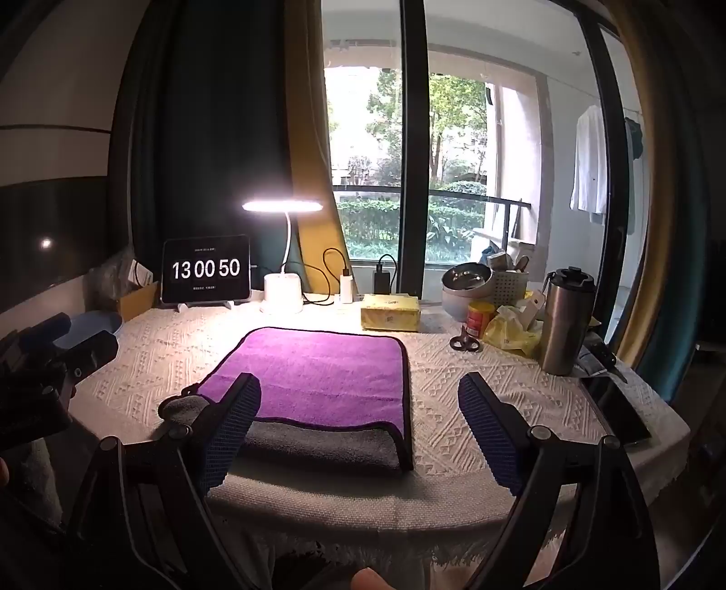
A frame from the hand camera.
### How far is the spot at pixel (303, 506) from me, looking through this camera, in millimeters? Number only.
196

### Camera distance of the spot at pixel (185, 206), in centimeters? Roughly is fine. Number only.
65

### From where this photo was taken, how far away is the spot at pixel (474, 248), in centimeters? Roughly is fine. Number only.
261

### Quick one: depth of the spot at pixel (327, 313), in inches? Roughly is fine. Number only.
26

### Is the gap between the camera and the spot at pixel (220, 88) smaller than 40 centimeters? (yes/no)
No

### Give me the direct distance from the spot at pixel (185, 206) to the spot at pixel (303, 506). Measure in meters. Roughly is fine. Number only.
0.77

